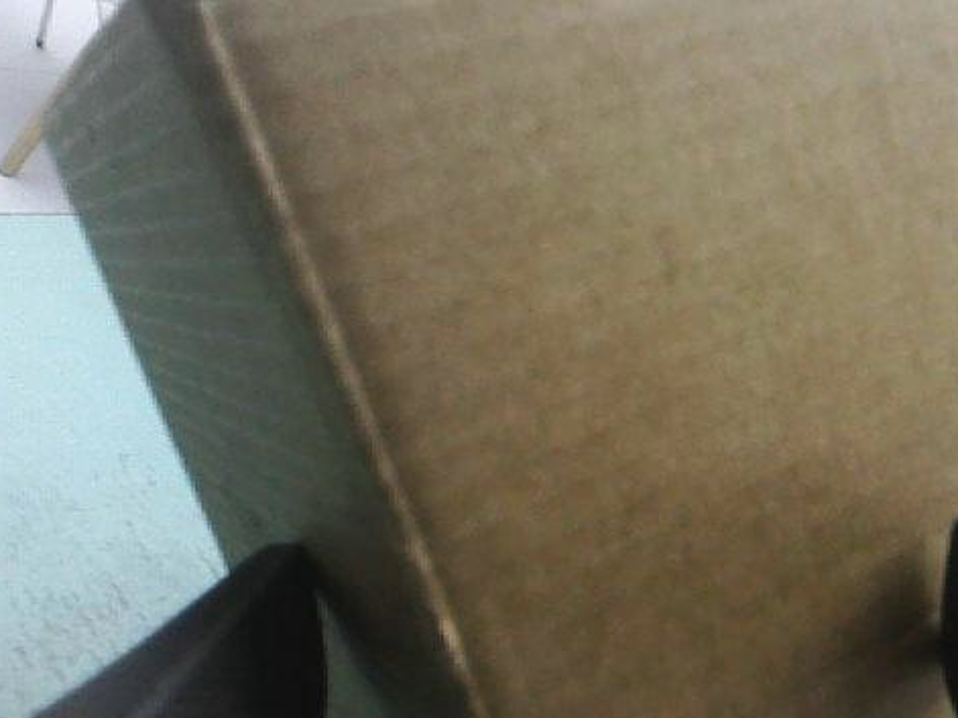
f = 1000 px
State the lateral offset of the box @ column 668, row 310 with respect to the gripper tips. [cm]
0.3cm to the right
What's the range from the camera to the box @ column 668, row 310, in cm?
~9.9cm
